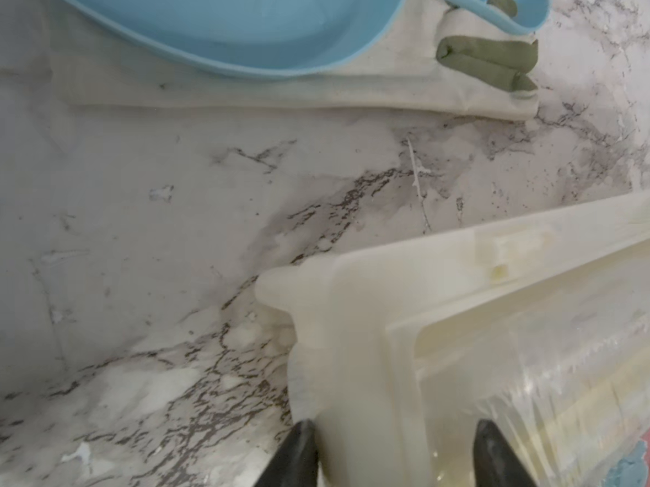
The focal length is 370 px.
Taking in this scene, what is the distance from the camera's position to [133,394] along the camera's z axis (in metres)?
0.136

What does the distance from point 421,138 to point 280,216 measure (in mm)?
87

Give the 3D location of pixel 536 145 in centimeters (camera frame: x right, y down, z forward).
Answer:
(14.6, -6.3, 23.2)

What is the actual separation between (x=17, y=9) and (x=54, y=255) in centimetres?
7.0

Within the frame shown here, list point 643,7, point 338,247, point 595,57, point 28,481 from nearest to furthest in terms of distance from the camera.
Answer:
1. point 28,481
2. point 338,247
3. point 595,57
4. point 643,7

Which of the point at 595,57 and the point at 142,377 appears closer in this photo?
the point at 142,377

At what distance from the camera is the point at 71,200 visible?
0.132m

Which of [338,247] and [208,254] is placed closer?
[208,254]

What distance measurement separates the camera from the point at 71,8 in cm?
12.6

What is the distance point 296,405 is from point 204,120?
4.23 inches

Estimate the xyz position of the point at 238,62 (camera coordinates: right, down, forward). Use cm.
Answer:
(-3.0, -6.2, 13.9)

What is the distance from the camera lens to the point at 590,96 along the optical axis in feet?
0.875

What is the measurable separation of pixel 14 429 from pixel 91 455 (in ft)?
0.069

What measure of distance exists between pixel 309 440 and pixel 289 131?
113 millimetres

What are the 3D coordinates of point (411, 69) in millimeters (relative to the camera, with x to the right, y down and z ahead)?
(44, -82, 179)

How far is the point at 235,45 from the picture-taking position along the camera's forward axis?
0.143 m

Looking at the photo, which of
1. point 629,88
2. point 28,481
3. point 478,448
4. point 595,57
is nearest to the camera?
point 478,448

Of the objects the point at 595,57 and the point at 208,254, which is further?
the point at 595,57

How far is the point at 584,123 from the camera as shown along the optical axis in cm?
26.0

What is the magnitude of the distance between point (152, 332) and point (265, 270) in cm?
4.2

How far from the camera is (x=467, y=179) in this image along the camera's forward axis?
203 millimetres

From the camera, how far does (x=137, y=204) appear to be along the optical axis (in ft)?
0.454

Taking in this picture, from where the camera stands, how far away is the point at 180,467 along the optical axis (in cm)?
14.0
